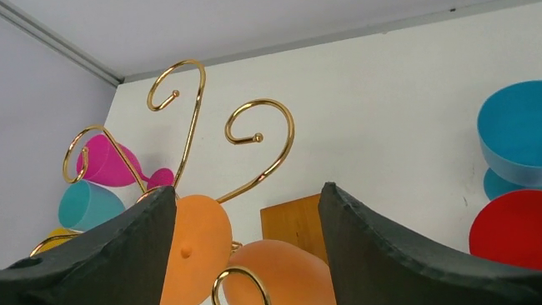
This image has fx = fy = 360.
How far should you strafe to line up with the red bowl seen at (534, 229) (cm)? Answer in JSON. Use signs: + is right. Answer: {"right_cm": 23.4}
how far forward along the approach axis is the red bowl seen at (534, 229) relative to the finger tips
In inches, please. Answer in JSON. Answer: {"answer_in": 2.1}
